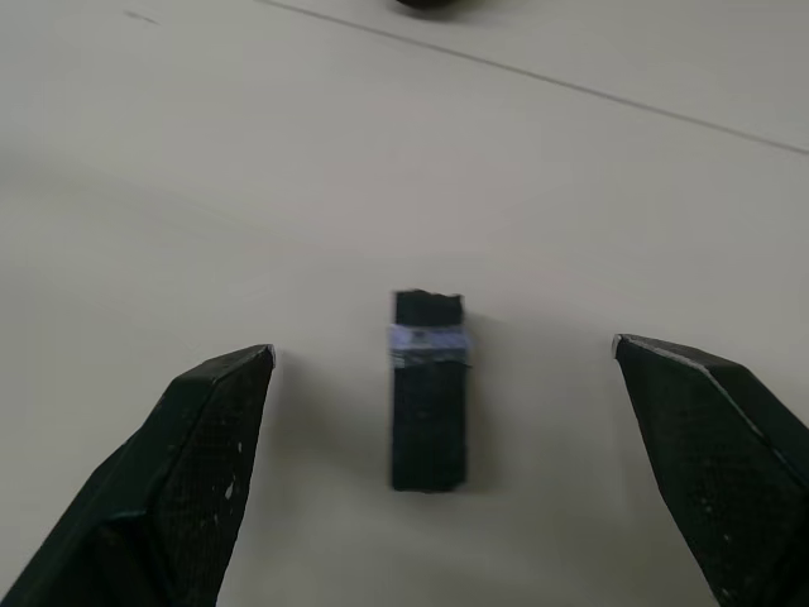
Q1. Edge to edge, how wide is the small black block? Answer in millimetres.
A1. 14 mm

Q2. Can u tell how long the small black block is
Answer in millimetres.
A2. 37 mm

